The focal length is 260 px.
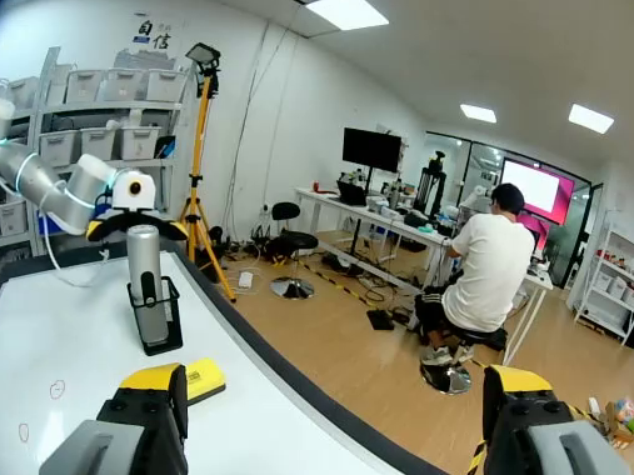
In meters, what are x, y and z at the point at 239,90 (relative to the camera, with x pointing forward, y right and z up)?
(2.342, -0.816, 1.520)

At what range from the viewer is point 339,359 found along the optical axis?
1480 mm

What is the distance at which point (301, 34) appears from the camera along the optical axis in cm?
249.2

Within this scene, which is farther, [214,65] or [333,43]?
[333,43]

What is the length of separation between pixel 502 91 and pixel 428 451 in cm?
399.1

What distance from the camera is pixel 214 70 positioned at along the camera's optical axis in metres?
1.428

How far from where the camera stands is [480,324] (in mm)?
1120

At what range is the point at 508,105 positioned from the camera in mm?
2803

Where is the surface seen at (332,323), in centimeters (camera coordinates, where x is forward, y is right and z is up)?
(183.5, 10.4, -61.7)

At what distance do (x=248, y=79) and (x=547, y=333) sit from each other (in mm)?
4287

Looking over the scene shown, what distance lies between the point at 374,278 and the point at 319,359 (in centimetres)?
141.6

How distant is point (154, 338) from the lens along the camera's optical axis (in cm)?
33.0

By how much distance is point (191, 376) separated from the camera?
0.288 meters

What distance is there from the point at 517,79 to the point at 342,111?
243.9 cm

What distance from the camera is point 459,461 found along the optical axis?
762mm

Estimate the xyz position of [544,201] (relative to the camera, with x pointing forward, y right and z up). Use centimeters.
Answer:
(137.4, 163.6, 29.9)

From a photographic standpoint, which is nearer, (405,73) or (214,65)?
(214,65)

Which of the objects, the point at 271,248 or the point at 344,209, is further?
the point at 271,248

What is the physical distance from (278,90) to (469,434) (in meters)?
3.445

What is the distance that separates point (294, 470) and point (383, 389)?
1273 millimetres

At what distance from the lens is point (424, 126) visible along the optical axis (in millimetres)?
5292

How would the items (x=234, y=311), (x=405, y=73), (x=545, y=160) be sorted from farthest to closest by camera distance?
(x=545, y=160)
(x=405, y=73)
(x=234, y=311)

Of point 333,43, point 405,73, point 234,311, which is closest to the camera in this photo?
point 234,311
